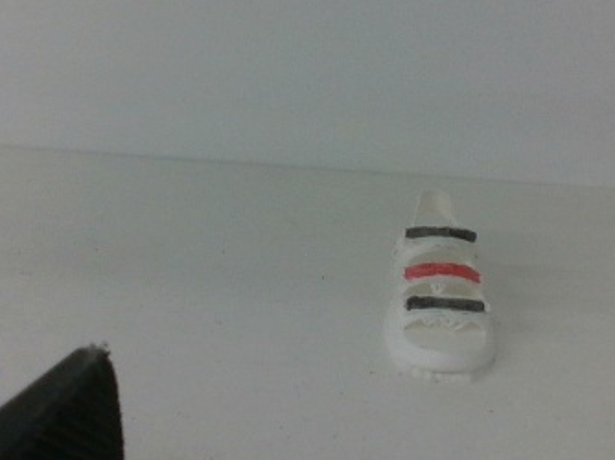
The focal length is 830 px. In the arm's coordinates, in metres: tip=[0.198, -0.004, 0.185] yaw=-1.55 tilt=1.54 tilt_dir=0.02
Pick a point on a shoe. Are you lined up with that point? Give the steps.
Shoe: at (442, 300)
Spot straight below the gripper: below the image
Offset right in the image ≈ 0.056 m
Offset up in the image ≈ 0.272 m
Image right, in the arm's axes = (cos(yaw), sin(yaw)) = (cos(-1.55), sin(-1.55)) = (0.021, -1.000)
Image up, in the arm's axes = (-sin(yaw), cos(yaw)) = (1.000, 0.021)
Move = offset right × image right + offset up × image up = 0.056 × (0.021, -1.000) + 0.272 × (1.000, 0.021) = (0.273, -0.050) m
Target = tip + move = (0.198, -0.004) + (0.273, -0.050) = (0.471, -0.054) m
Length of the move = √(0.273² + (-0.050)²) = 0.278 m
Lined up (within 0.02 m)? 0.278 ≥ 0.02, so no
